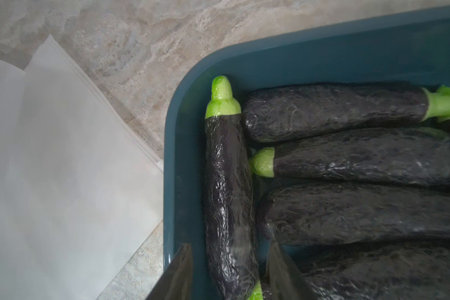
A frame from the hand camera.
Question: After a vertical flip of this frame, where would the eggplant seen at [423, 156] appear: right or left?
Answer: right

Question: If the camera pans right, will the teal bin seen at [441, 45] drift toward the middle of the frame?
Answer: yes

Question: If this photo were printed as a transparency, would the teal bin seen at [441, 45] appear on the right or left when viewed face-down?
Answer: left

